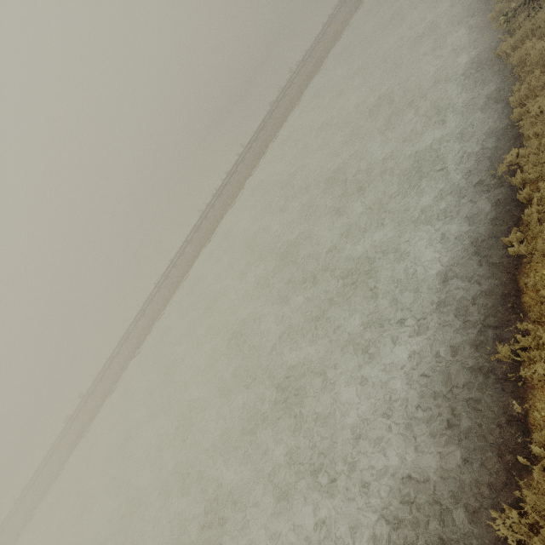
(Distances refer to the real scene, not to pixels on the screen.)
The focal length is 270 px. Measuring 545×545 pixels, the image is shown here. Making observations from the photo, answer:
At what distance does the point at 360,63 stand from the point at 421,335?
22.2 meters

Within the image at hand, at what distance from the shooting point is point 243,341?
14188 mm

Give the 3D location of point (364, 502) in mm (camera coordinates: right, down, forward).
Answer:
(2278, 5732, 6781)

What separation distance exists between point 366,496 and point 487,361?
442 cm

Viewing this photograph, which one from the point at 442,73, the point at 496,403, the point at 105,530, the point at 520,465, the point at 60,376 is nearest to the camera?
the point at 520,465

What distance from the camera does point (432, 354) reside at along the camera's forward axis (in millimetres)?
7234

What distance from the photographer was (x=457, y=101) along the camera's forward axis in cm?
1118

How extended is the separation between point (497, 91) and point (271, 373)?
13657mm

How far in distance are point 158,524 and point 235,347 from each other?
8.24 meters

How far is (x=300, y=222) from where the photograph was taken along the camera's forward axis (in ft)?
51.9

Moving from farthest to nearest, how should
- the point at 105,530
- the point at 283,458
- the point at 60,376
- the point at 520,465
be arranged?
1. the point at 60,376
2. the point at 105,530
3. the point at 283,458
4. the point at 520,465

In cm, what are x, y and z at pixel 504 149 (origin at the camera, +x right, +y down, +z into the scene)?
(724, -384, 850)

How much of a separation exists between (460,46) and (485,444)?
16.5m

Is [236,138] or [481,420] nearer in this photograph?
[481,420]

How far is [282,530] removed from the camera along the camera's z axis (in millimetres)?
8000

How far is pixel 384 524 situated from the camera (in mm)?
6246

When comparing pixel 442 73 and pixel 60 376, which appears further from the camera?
pixel 60 376

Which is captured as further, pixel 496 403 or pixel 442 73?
pixel 442 73
